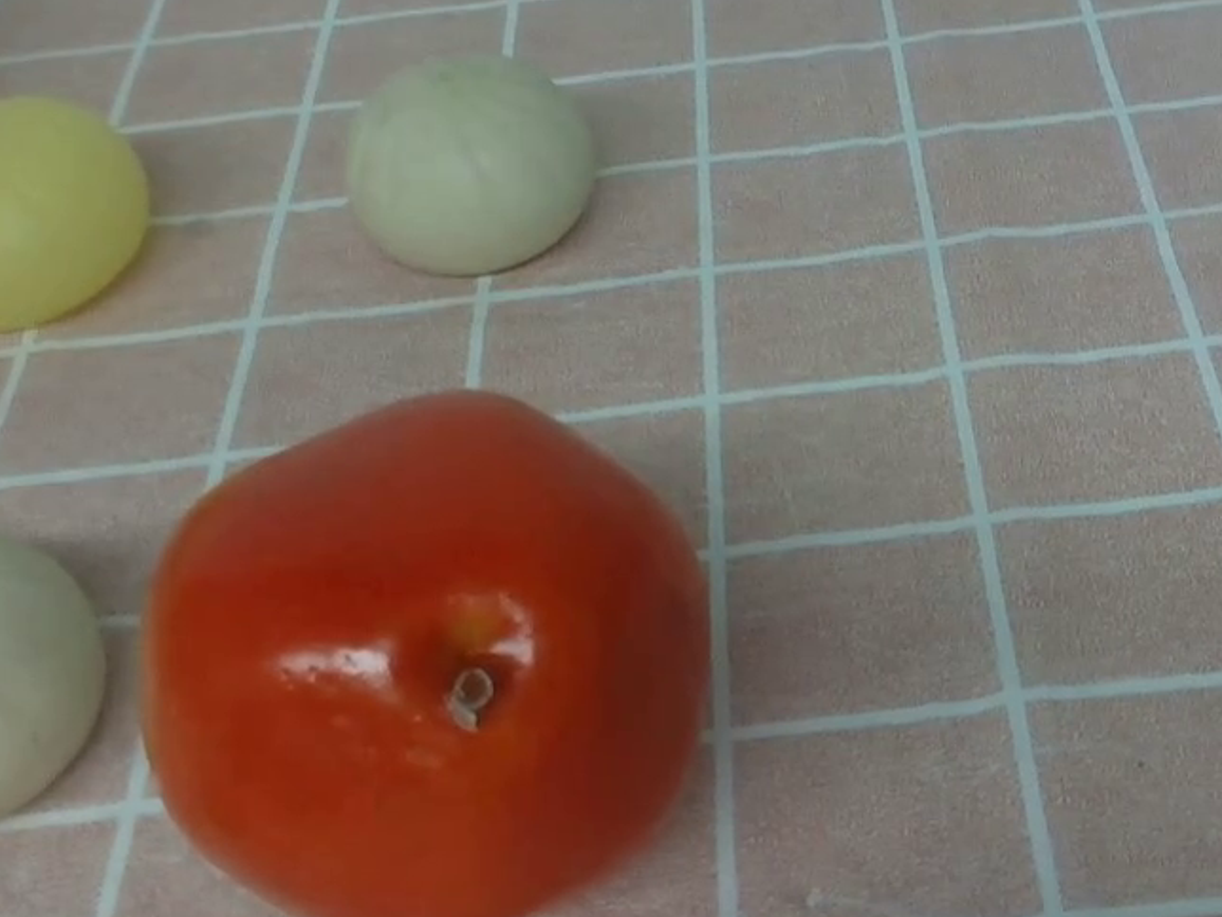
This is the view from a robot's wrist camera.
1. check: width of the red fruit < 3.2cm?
nope
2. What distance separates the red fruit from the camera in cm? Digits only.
21.2
